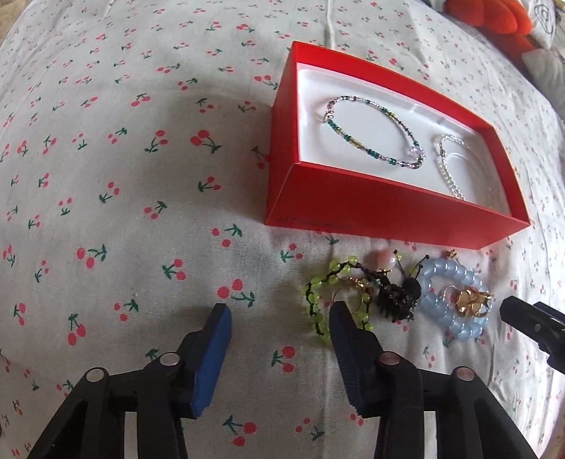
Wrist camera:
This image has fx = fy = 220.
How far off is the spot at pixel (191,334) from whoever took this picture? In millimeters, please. 89
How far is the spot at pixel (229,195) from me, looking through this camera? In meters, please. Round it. 0.14
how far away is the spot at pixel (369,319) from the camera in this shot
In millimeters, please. 136
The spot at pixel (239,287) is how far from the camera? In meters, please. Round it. 0.13
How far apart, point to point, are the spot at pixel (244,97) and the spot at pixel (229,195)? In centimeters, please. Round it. 8
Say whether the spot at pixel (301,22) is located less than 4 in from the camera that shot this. Nope.
